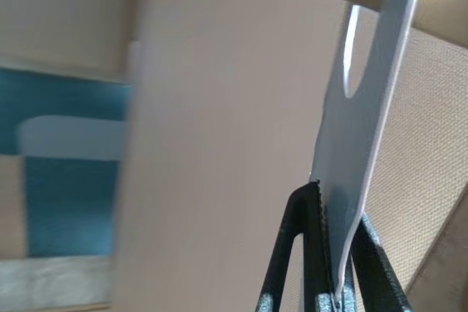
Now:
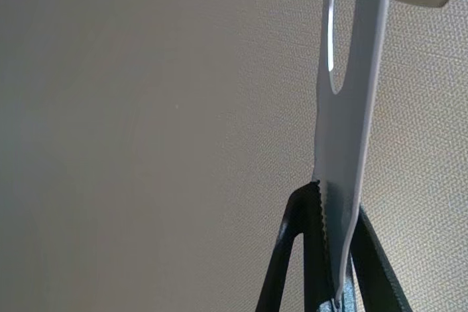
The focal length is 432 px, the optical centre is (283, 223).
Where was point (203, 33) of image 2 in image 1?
[282, 3]
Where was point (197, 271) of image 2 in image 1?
[252, 185]
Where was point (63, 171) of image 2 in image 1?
[187, 102]
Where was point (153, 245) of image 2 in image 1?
[231, 163]
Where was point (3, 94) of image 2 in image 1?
[158, 36]
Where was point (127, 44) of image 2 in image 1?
[238, 5]
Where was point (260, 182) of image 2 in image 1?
[296, 121]
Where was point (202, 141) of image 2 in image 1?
[270, 86]
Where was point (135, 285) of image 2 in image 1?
[216, 193]
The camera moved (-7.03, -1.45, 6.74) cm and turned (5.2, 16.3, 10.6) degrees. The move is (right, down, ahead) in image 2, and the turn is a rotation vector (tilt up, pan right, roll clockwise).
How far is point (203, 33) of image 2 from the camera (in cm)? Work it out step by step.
Same point in image 1: (282, 3)
Lens distortion: small
With the camera's turn undone = (282, 3) rotated by (-5.2, -16.3, -10.6) degrees = (121, 55)
Disparity in x = 121 - 203 = -82 px
Pixels from centre = 121 - 283 = -162 px
Depth = (focal length * move right - pixels from centre * move ahead) / disparity = (432 * (-7.03) - (-162) * 6.74) / (-82) = (-3036.96 - (-1091.88)) / (-82) = -1945.08 / (-82) = 23.7 cm
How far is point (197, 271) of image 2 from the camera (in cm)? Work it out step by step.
Same point in image 1: (252, 185)
Lens distortion: small
With the camera's turn undone = (252, 185) rotated by (-5.2, -16.3, -10.6) degrees = (120, 242)
Disparity in x = 120 - 197 = -77 px
Pixels from centre = 120 - 283 = -163 px
Depth = (focal length * move right - pixels from centre * move ahead) / disparity = (432 * (-7.03) - (-163) * 6.74) / (-77) = (-3036.96 - (-1098.62)) / (-77) = -1938.34 / (-77) = 25.2 cm
